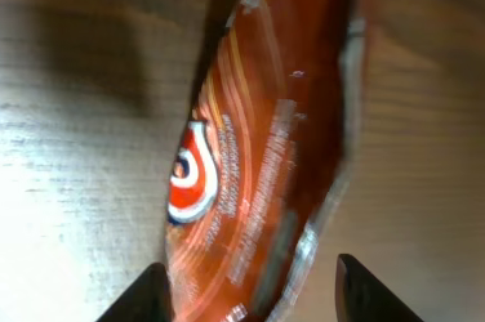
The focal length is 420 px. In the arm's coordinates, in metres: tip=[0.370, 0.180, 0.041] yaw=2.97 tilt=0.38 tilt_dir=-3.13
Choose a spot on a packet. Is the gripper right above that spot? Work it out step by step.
Packet: at (265, 152)
Where the gripper would land: (202, 227)
Offset right in the image ≈ 0.016 m
Offset up in the image ≈ 0.024 m
Image right, in the arm's axes = (cos(yaw), sin(yaw)) = (cos(2.97), sin(2.97)) = (-0.985, 0.171)
Image up, in the arm's axes = (-sin(yaw), cos(yaw)) = (-0.171, -0.985)
Move = offset right × image right + offset up × image up = 0.016 × (-0.985, 0.171) + 0.024 × (-0.171, -0.985) = (-0.020, -0.021) m
Target = tip + move = (0.370, 0.180) + (-0.020, -0.021) = (0.350, 0.159) m
Length of the move = √((-0.020)² + (-0.021)²) = 0.029 m
Lined up (within 0.02 m)? 0.029 ≥ 0.02, so no
